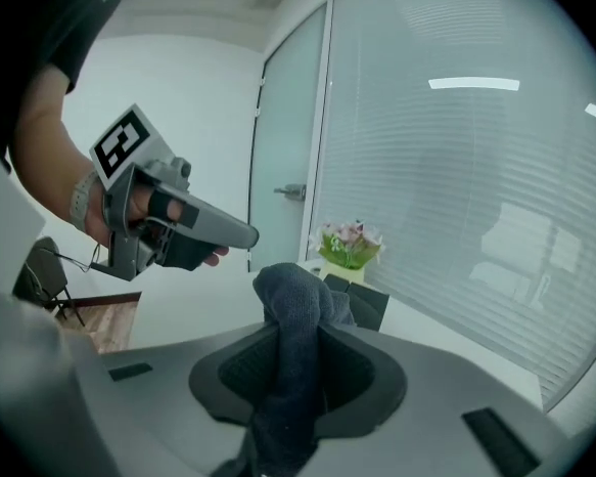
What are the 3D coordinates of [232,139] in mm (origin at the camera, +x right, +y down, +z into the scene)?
(-582, -884, 1193)

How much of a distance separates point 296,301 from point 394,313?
0.362m

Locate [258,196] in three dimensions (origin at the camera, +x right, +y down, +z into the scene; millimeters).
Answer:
(-336, -360, 1261)

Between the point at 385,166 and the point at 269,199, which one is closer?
the point at 385,166

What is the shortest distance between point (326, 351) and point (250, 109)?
5.710ft

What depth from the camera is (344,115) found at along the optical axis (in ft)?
1.635

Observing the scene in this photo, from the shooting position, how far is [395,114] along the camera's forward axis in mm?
349

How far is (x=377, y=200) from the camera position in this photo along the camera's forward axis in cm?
44.7

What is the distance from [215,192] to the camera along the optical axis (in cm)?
126.2

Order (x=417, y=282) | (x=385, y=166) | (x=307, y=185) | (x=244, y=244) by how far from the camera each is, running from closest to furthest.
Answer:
(x=244, y=244) < (x=417, y=282) < (x=385, y=166) < (x=307, y=185)

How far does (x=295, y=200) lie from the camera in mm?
795

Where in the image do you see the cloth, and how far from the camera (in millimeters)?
(295, 320), 93 millimeters

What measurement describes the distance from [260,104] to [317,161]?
1117mm

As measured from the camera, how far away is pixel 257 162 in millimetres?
1240

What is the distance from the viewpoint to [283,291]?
10.4 cm

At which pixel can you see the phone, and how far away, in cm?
(368, 302), 23.3 cm

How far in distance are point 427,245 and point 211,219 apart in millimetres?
465

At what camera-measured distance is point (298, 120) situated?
72.8cm

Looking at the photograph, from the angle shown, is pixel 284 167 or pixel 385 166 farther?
pixel 284 167
